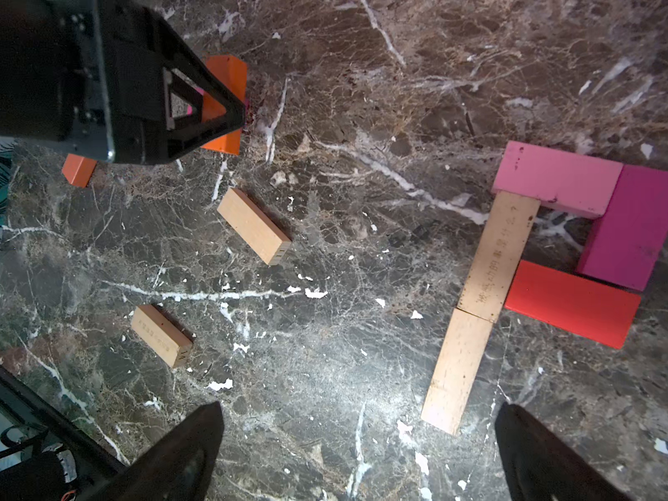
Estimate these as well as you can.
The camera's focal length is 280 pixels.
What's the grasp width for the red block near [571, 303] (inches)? 1 in
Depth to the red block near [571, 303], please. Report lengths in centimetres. 16 cm
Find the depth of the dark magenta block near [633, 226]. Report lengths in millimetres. 152 mm
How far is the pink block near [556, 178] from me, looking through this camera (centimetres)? 17 cm
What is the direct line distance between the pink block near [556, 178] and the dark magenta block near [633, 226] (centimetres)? 4 cm
